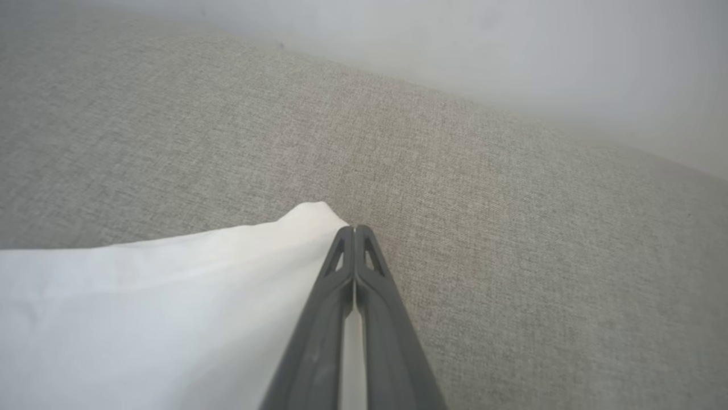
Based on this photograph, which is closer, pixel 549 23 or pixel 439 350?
pixel 439 350

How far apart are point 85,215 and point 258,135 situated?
78 millimetres

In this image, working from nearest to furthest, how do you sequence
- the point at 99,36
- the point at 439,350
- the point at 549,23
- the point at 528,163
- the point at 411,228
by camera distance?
the point at 439,350 < the point at 411,228 < the point at 528,163 < the point at 99,36 < the point at 549,23

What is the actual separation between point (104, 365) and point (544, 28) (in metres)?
0.358

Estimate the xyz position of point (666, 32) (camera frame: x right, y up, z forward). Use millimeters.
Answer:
(245, 159, 209)

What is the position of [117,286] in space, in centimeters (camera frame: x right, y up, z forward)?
(-9.2, -2.2, 10.0)

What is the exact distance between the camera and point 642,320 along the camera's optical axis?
0.112 m

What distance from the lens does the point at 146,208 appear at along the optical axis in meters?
0.112

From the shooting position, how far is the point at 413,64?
29.0 centimetres

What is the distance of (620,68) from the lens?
0.242 metres

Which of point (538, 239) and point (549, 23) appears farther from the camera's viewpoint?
point (549, 23)

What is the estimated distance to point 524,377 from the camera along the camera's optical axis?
98 mm

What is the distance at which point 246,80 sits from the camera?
157 millimetres

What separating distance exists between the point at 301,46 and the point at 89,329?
12.33 inches

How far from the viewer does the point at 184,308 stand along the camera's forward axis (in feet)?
0.340

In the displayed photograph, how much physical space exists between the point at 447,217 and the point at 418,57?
23.3 centimetres

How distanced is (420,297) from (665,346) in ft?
0.344

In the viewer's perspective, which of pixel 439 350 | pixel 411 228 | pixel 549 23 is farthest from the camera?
pixel 549 23

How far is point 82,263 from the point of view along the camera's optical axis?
3.96 inches

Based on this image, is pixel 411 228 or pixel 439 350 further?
pixel 411 228

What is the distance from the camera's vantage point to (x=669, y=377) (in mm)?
103

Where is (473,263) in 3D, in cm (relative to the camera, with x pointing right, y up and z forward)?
(4.4, -1.5, 11.5)

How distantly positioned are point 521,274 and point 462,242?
0.027m
